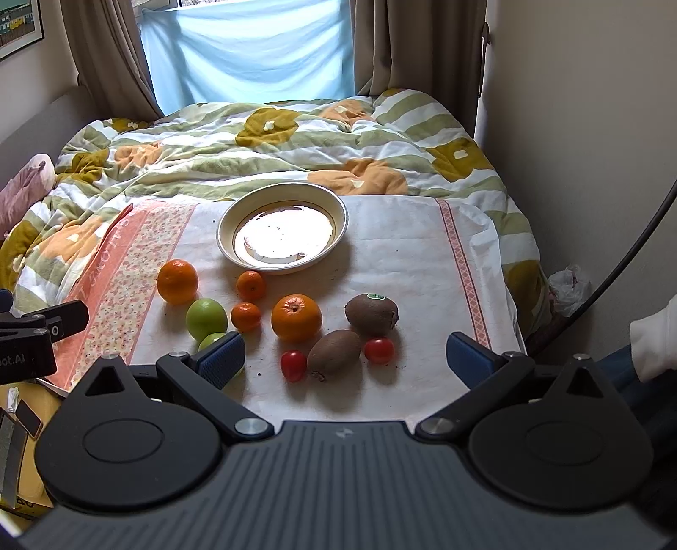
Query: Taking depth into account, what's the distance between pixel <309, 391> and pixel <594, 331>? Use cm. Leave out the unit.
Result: 80.3
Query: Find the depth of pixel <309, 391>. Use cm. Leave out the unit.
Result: 32.2
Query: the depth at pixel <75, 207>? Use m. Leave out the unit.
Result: 0.843
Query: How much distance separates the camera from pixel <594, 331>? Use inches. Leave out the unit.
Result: 25.5
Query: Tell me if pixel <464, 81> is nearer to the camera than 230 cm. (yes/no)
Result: yes
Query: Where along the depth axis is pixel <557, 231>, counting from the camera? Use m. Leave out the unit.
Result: 0.853
